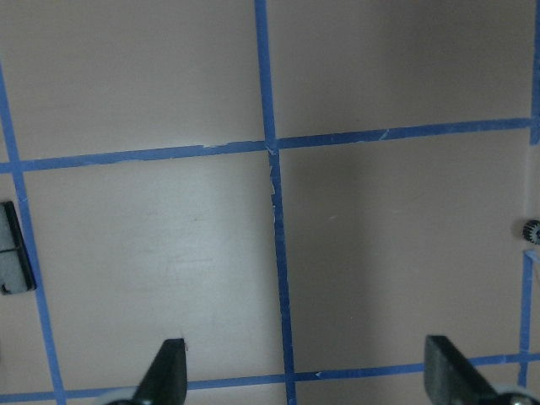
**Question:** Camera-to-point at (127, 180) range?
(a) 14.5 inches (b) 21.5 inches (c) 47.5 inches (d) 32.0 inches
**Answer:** a

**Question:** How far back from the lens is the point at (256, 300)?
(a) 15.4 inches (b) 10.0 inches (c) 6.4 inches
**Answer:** a

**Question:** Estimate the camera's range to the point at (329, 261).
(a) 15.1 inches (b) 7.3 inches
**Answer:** a

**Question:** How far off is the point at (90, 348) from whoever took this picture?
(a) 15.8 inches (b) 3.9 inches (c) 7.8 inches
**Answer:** a

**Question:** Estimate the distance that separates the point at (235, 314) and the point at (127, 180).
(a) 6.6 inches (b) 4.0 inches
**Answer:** a

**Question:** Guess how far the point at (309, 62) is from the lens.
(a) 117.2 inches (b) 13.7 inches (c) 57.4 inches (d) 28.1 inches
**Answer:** b

